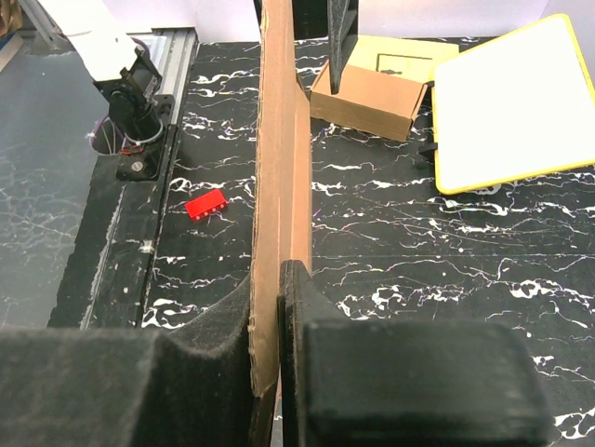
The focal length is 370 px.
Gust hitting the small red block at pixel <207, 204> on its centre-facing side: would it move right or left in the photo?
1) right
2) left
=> 2)
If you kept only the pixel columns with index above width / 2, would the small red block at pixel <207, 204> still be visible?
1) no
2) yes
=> 1)
